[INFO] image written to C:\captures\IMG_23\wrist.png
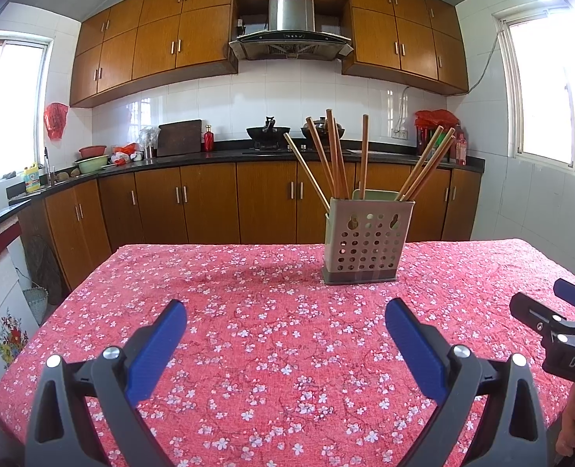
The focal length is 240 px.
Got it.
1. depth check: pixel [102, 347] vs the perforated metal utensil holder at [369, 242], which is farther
the perforated metal utensil holder at [369, 242]
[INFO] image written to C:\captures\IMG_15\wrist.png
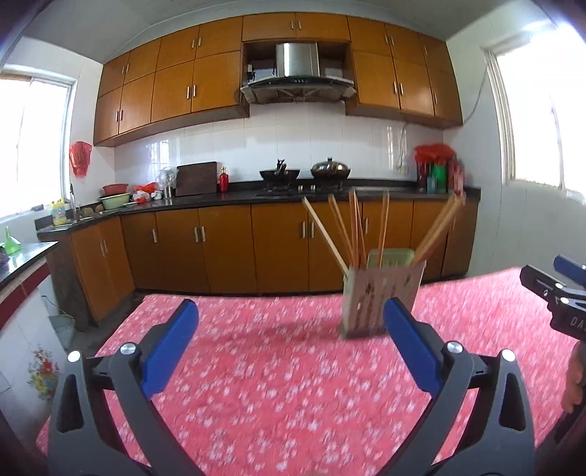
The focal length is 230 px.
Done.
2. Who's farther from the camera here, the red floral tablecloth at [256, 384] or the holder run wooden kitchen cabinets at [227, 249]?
the holder run wooden kitchen cabinets
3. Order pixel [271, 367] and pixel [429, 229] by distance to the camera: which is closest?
pixel [271, 367]
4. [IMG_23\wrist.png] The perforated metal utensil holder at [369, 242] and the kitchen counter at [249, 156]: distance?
~1213 millimeters
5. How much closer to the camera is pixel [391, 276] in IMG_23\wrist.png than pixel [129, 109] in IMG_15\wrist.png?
998 millimeters
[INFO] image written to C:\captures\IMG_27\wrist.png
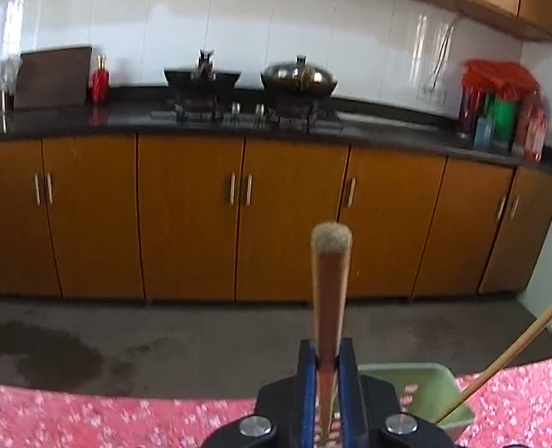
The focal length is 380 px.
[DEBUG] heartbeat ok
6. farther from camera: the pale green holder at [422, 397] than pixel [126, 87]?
no
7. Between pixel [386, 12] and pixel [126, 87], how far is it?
~1308 millimeters
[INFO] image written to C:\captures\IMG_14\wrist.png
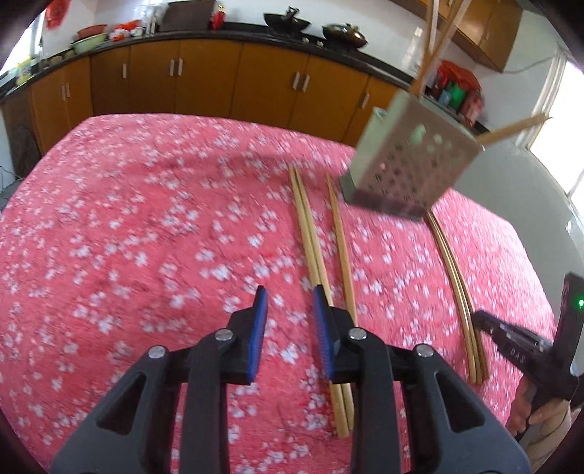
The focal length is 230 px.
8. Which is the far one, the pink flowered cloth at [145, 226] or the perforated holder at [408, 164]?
the perforated holder
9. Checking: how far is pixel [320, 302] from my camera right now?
~101 millimeters
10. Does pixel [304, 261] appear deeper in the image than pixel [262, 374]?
yes
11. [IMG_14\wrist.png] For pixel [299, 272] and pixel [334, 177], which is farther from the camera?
pixel [334, 177]
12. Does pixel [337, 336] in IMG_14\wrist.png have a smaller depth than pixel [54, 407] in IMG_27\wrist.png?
yes
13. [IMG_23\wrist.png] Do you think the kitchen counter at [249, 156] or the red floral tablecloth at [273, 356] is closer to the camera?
the red floral tablecloth
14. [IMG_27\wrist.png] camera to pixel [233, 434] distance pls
~71 millimeters
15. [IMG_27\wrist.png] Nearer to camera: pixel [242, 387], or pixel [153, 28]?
pixel [242, 387]
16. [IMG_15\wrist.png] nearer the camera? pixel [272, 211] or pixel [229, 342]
pixel [229, 342]
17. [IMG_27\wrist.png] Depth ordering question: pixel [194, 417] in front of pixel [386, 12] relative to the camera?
yes
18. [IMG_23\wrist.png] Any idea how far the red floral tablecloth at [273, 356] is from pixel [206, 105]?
~2068 millimeters
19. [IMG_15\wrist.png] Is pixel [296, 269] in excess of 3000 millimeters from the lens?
no
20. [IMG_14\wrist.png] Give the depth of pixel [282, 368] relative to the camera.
~125 millimeters
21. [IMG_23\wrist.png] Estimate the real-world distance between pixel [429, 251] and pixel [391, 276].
~179 millimeters
